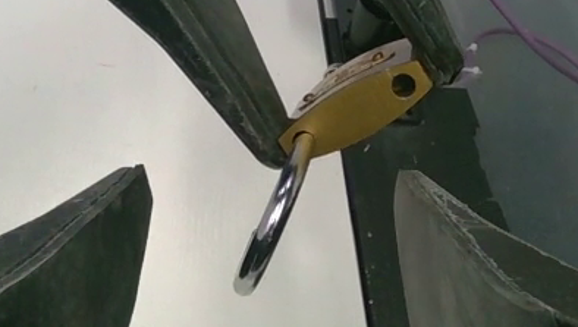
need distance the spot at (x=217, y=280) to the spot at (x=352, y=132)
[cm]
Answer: Approximately 35.0 cm.
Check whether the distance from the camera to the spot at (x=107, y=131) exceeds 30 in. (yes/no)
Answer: No.
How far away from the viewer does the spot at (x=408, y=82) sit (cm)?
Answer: The camera is 14.4 cm from the spot at (x=408, y=82).
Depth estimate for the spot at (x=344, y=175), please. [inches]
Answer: Estimated at 21.7 in.
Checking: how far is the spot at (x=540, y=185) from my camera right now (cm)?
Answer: The spot at (x=540, y=185) sits about 57.6 cm away.
